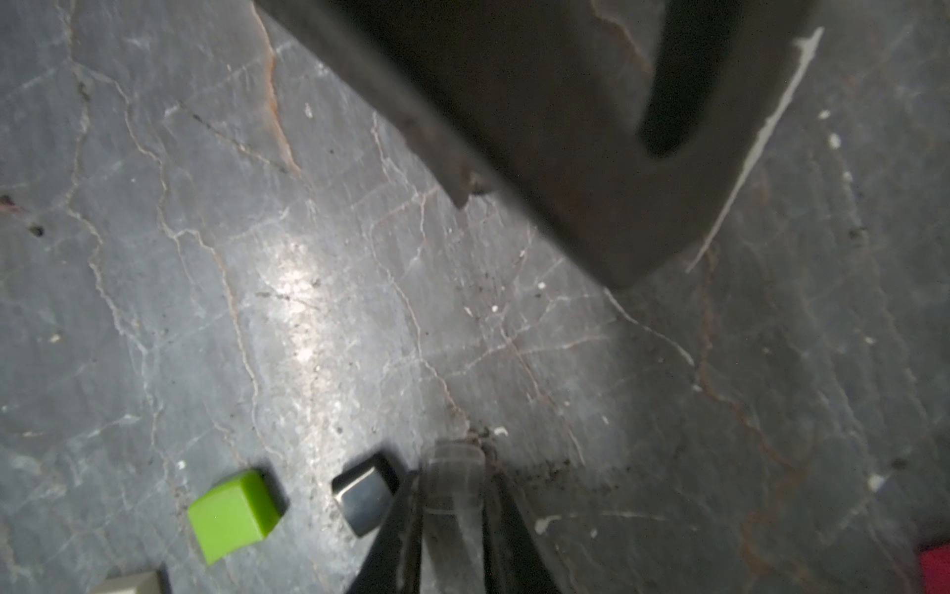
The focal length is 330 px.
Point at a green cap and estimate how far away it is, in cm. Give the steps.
Position in the image: (231, 513)
Edge pixels: (218, 485), (247, 545)
Size in the image = √((247 − 218)² + (545 − 485)²) = 67 px
Actual size ≈ 1.8 cm
Depth = focal length × actual size ÷ size in the image = 330 × 1.8 ÷ 67 = 8.9 cm
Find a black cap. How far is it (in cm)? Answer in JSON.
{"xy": [364, 496], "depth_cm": 9.4}
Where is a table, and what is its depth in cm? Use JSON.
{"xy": [308, 288], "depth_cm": 9.7}
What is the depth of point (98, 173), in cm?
9.9
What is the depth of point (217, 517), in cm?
9.3
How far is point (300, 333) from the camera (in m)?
0.10
